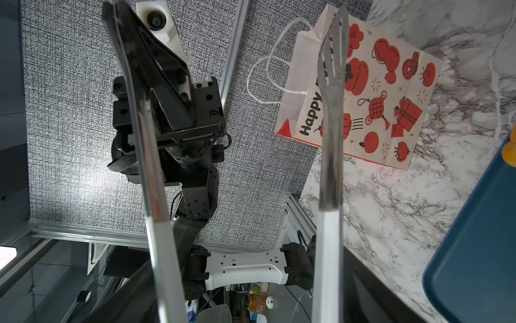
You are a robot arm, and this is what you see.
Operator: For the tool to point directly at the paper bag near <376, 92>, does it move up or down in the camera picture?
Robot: up
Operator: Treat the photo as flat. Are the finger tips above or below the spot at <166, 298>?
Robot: above
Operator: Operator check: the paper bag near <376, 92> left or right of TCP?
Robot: right
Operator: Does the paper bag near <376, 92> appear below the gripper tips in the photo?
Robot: no
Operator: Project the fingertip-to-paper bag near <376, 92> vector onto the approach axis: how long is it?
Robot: 27.6 cm
